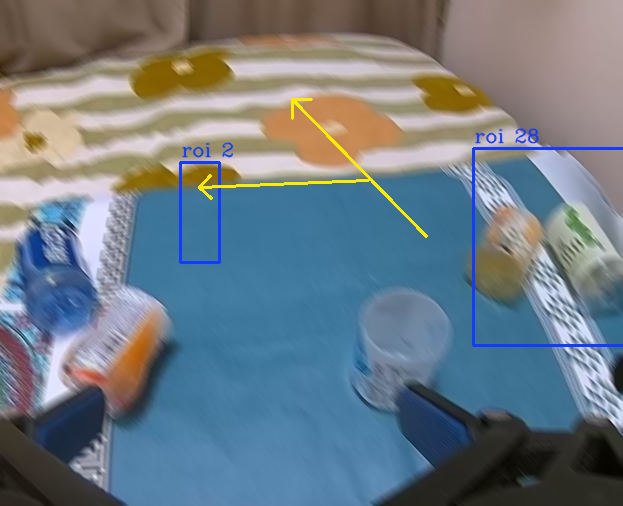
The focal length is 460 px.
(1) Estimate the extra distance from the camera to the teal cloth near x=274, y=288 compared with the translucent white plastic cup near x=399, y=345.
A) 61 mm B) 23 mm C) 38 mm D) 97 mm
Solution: D
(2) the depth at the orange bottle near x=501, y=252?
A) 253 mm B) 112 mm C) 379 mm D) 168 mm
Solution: C
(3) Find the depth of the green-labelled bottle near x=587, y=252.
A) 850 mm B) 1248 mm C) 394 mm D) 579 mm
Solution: C
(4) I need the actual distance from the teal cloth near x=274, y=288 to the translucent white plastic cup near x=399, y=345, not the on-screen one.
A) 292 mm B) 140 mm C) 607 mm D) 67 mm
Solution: B
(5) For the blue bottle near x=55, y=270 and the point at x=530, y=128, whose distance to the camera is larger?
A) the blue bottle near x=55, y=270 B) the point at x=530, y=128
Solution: B
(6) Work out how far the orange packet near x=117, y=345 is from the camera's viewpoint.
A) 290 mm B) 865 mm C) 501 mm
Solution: A
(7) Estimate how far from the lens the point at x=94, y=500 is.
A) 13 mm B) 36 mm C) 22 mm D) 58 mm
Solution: D
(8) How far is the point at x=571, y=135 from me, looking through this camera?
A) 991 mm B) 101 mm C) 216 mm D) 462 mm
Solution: A
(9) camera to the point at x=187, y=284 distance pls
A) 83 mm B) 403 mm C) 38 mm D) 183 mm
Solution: B
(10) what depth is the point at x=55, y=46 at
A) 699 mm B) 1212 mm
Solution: B
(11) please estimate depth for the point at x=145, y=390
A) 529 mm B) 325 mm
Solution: B
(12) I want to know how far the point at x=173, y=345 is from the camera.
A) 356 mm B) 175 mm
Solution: A
